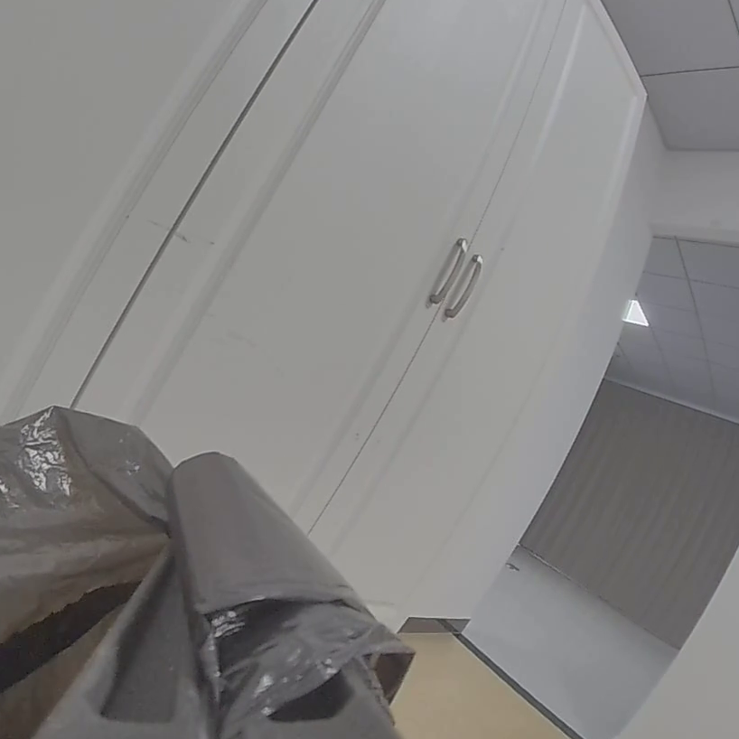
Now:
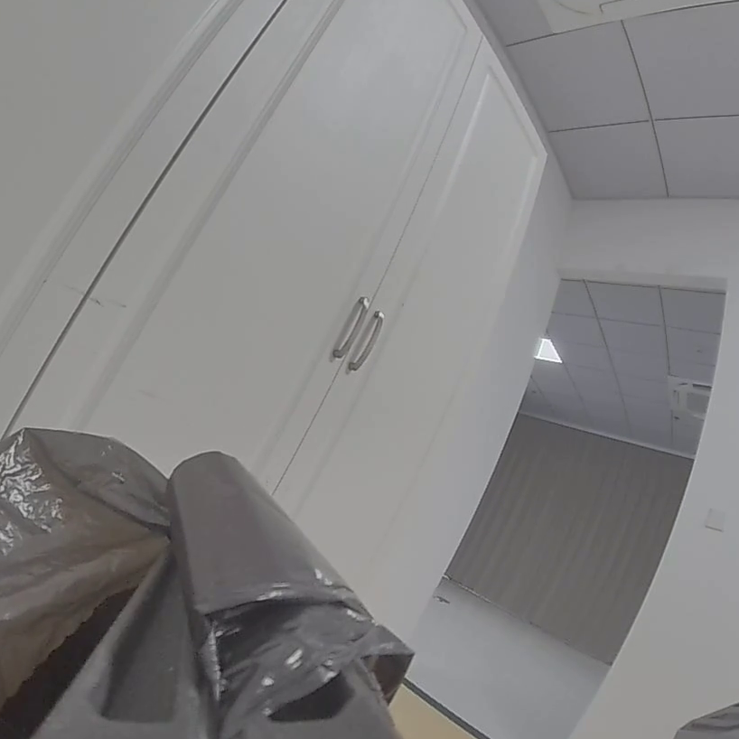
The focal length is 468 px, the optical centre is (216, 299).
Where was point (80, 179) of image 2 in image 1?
[162, 109]
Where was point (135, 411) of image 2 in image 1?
[223, 355]
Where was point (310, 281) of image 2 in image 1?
[406, 220]
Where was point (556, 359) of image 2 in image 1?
[643, 322]
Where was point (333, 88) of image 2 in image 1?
[425, 14]
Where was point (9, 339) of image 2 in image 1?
[91, 278]
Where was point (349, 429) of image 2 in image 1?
[442, 381]
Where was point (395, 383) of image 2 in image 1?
[491, 334]
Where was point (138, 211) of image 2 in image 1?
[224, 142]
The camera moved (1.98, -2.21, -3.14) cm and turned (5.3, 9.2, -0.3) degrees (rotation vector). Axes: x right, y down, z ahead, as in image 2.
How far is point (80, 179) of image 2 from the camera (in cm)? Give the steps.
Same point in image 1: (162, 109)
Lens distortion: too large to triangulate
Estimated depth ≈ 48.6 cm
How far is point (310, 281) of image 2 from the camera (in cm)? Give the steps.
Same point in image 1: (406, 220)
Lens distortion: too large to triangulate
Estimated depth ≈ 66.1 cm
